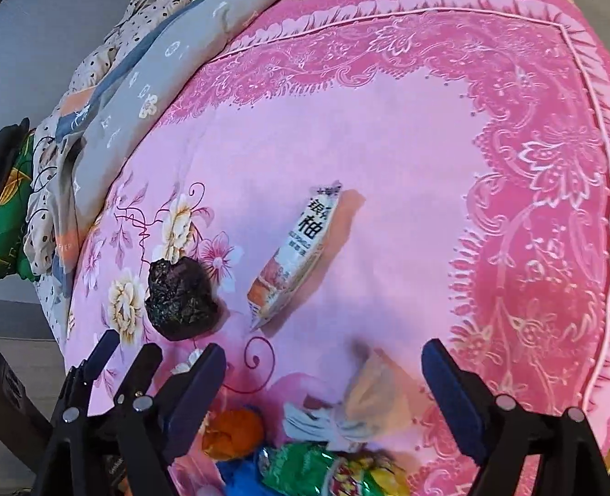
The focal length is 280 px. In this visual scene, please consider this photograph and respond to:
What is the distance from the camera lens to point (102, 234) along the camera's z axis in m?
0.411

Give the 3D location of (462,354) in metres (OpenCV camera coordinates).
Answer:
(0.100, 0.066, 0.149)

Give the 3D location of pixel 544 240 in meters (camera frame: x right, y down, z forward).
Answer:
(0.155, -0.009, 0.134)

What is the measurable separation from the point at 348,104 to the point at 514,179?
0.157 m

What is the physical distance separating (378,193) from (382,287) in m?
0.070

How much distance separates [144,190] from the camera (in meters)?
0.372

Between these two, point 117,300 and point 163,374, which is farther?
point 117,300

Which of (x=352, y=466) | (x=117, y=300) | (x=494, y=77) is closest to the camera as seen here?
(x=352, y=466)

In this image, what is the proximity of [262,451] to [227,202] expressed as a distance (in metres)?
0.232

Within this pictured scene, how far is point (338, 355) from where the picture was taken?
193mm

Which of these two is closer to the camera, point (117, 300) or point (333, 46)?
point (333, 46)

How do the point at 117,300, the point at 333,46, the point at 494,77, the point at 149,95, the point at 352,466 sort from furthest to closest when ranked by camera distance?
the point at 149,95 > the point at 117,300 > the point at 333,46 > the point at 494,77 > the point at 352,466

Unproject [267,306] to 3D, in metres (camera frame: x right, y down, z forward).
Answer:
(-0.028, 0.042, 0.201)

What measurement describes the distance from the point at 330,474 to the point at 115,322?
0.366 m

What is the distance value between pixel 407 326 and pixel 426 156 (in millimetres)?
124

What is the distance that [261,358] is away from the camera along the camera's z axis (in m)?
0.224

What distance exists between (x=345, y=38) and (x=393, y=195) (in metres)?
0.220

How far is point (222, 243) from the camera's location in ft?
0.891

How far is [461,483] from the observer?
11.6 centimetres

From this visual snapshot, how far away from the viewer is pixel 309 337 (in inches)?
8.16

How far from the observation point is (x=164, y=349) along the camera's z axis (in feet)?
0.922

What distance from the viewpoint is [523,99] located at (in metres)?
0.151
